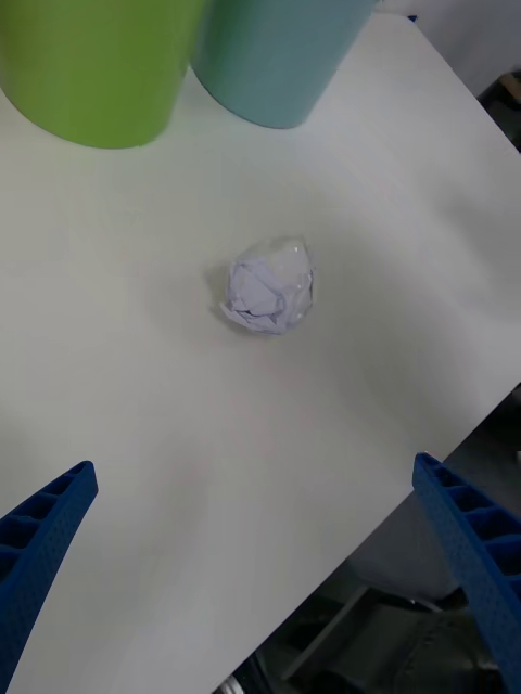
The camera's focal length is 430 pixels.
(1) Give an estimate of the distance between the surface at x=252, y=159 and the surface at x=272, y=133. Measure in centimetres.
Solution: Roughly 5.8 centimetres in a straight line.
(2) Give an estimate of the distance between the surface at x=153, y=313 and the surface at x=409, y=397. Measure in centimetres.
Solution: Roughly 24.2 centimetres in a straight line.
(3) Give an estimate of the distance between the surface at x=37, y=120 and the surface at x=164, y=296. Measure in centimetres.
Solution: Roughly 18.6 centimetres in a straight line.
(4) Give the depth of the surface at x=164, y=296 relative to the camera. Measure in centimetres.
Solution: 33.6 centimetres from the camera.
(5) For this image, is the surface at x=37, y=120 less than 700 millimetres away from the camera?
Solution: Yes
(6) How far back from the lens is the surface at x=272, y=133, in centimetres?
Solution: It's roughly 47.8 centimetres from the lens.
